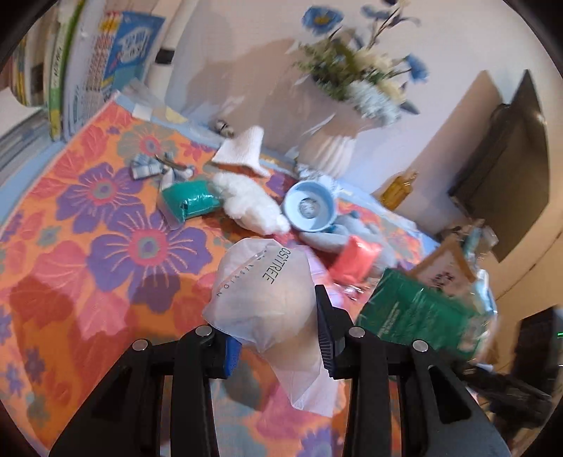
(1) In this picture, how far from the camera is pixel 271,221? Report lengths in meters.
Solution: 0.214 meters, roughly.
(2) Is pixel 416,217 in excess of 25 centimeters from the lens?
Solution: Yep
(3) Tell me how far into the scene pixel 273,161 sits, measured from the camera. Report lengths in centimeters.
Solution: About 39.8 centimeters from the camera.
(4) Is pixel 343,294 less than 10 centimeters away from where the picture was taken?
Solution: Nope
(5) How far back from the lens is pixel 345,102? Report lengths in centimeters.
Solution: That's 28.4 centimeters.
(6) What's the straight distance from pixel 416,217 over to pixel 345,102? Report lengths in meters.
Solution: Looks like 0.524 meters.
